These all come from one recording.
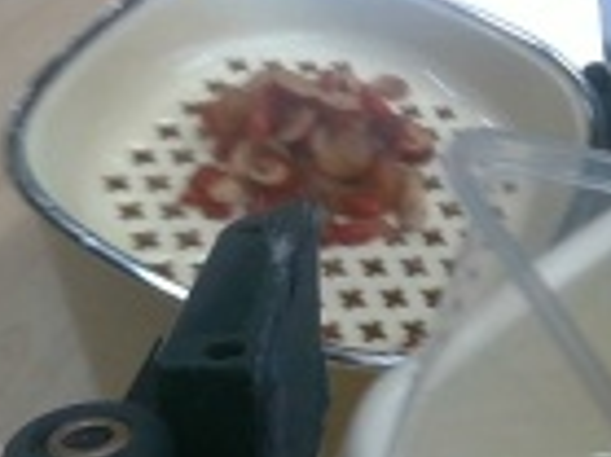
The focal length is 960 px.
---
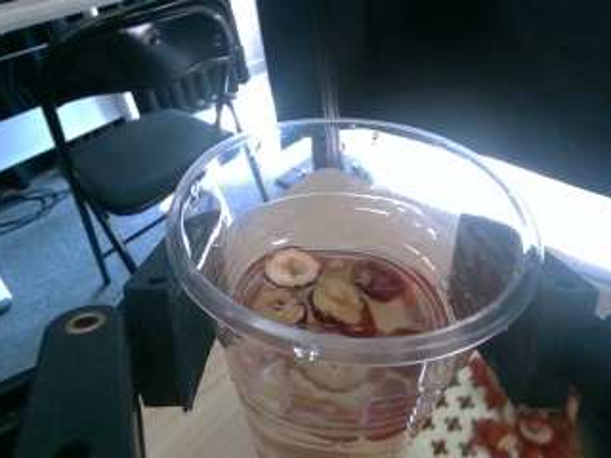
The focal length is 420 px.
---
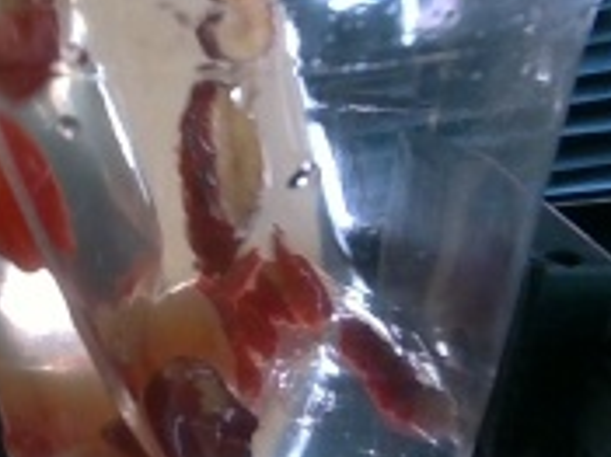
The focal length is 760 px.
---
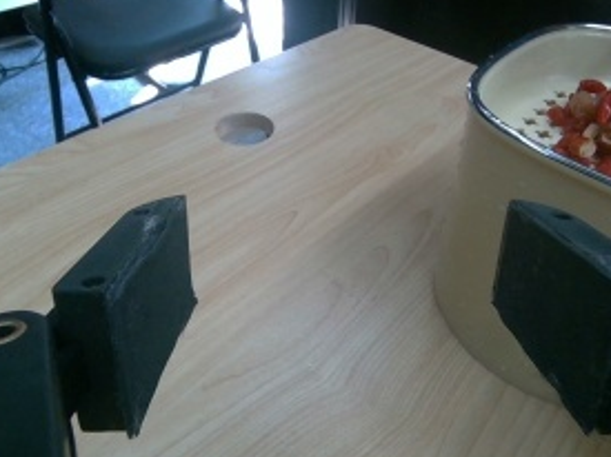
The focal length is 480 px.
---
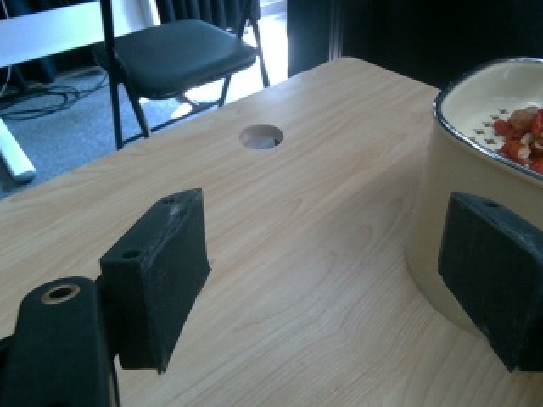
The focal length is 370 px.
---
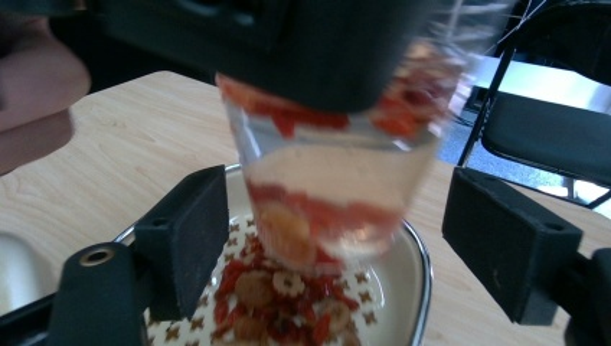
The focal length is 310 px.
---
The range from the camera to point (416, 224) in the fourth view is 32.5 centimeters.
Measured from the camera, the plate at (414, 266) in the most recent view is 14.9 centimeters away.
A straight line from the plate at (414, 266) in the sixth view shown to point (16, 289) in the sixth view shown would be 33.0 centimeters long.
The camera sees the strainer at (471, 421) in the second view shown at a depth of 18.1 centimeters.
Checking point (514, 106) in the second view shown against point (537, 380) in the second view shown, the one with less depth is point (537, 380) in the second view shown.
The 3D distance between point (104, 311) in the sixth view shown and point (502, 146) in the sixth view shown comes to 93.5 centimeters.
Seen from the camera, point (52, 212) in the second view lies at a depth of 163.9 centimeters.
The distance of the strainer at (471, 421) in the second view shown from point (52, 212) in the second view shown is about 182.3 centimeters.
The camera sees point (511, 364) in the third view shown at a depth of 8.3 centimeters.
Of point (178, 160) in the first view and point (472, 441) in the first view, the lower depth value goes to point (472, 441) in the first view.
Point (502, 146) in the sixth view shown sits 80.9 centimeters from the camera.
